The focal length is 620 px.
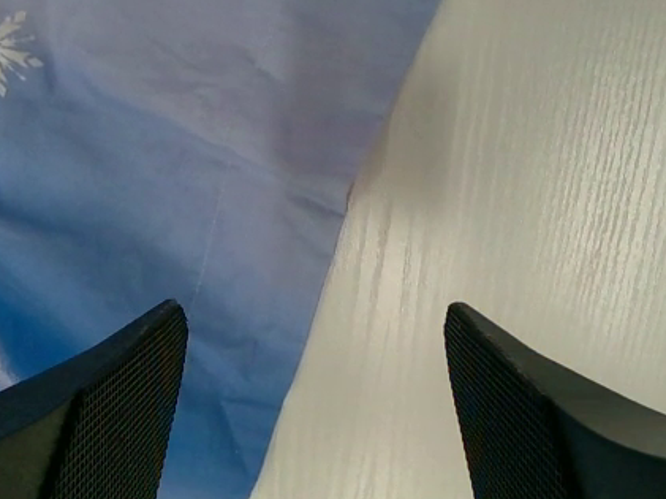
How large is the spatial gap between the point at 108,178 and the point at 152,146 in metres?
0.023

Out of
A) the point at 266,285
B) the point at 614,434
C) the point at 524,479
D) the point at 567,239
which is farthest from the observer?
the point at 266,285

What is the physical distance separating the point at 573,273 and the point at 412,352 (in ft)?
0.218

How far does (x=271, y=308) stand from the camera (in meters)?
0.240

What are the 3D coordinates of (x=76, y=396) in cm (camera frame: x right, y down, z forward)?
(-3.6, 2.1, 8.8)

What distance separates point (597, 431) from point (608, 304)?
0.159m

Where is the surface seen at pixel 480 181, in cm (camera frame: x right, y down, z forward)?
(5.0, -2.3, 21.3)

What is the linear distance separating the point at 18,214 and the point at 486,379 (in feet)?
0.659

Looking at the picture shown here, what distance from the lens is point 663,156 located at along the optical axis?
200 mm

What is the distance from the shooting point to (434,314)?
0.234 meters

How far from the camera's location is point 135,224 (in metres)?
0.233

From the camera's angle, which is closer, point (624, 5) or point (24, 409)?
point (24, 409)

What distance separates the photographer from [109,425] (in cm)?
9.8

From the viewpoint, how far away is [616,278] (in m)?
0.217

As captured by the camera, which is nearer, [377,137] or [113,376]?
[113,376]

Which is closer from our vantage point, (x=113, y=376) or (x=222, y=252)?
(x=113, y=376)

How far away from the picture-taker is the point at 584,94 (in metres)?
0.198

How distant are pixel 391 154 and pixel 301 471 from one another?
0.479 feet

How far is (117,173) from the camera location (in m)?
0.226

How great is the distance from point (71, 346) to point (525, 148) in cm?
19.7

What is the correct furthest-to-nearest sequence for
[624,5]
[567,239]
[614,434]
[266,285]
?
[266,285], [567,239], [624,5], [614,434]

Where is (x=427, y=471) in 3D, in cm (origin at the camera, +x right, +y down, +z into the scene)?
(3.9, 9.2, 25.9)

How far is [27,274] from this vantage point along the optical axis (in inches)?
9.74
